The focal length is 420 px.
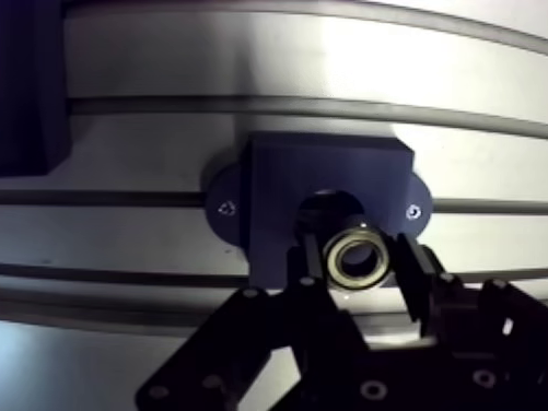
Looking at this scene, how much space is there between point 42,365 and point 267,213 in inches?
7.75

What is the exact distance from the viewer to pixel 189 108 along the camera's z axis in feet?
0.65

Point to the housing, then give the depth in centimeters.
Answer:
(283,180), 18.7 centimeters

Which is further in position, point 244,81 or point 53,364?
point 53,364

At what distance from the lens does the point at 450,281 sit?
13.1 cm

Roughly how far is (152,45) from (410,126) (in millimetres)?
134

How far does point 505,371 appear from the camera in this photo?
0.265 feet

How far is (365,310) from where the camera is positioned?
0.25m

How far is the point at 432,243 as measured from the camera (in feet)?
0.76

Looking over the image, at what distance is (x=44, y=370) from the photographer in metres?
0.24

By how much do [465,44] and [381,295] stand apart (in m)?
0.15

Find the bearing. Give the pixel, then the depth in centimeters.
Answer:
(357, 257), 18.1 centimeters

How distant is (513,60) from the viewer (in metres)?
0.19

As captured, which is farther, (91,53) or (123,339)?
(123,339)

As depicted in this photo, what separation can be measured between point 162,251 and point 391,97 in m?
0.15

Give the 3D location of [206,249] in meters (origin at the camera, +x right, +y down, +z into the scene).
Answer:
(-0.037, 0.024, 0.226)

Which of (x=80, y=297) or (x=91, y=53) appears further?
(x=80, y=297)

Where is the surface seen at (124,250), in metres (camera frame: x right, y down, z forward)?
(-0.084, 0.025, 0.224)

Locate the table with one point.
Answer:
(393,67)

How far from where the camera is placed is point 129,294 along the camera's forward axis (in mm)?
238
